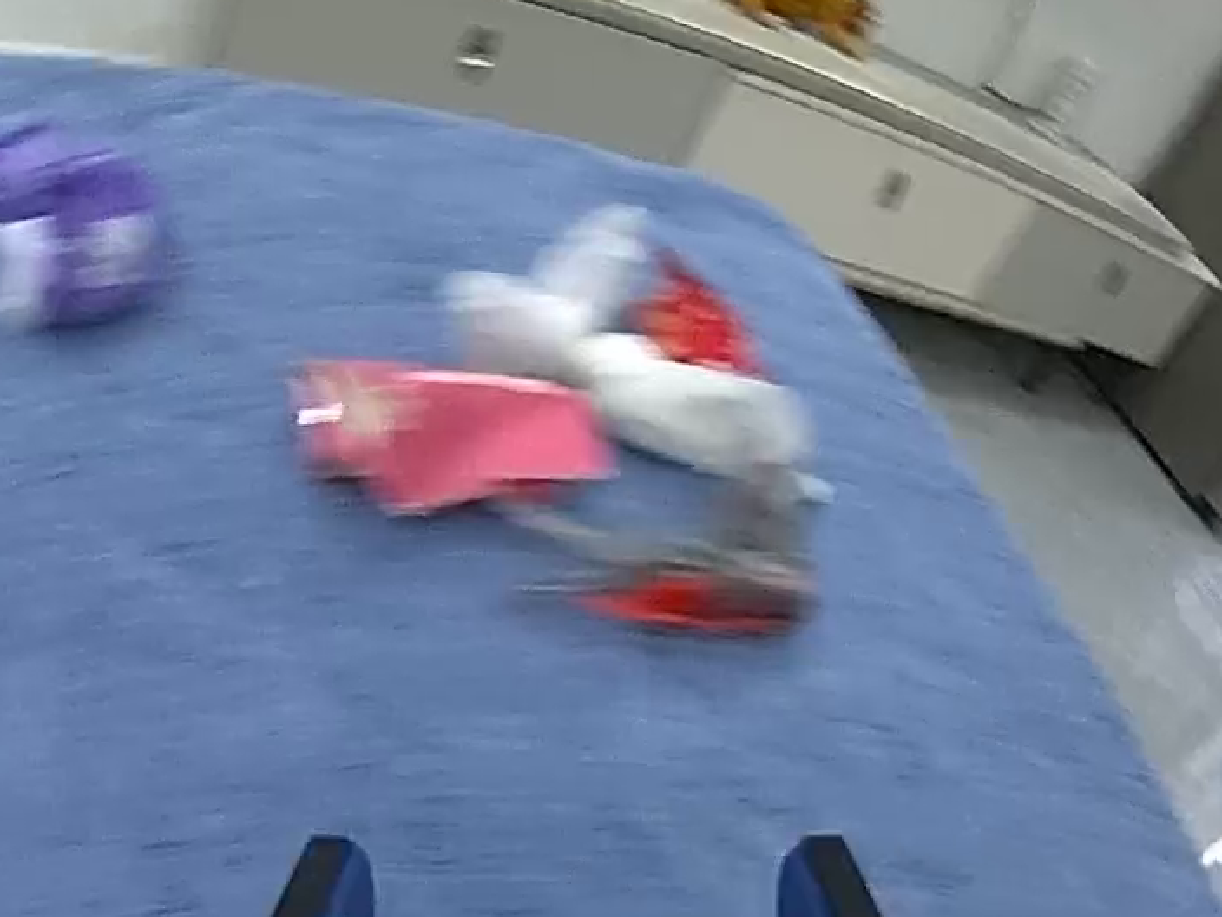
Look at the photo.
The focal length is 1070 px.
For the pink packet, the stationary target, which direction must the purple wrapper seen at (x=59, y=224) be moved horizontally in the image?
right
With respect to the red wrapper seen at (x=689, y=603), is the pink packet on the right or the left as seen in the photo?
left
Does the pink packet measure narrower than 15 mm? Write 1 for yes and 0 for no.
0
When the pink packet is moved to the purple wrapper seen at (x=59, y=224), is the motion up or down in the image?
up
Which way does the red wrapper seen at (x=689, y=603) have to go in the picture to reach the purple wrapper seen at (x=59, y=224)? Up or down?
up
